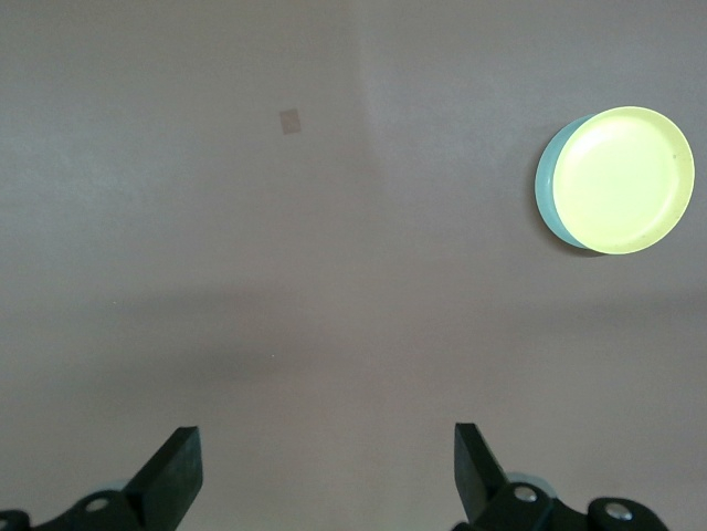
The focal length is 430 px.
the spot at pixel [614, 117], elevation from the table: 2.7 cm
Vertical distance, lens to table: 57.7 cm
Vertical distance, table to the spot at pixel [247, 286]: 0.0 cm
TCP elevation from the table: 42.5 cm
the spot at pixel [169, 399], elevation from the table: 0.0 cm
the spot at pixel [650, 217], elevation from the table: 1.8 cm
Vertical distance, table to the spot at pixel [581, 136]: 1.8 cm
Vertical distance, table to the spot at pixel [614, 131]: 2.0 cm
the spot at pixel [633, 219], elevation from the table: 1.7 cm
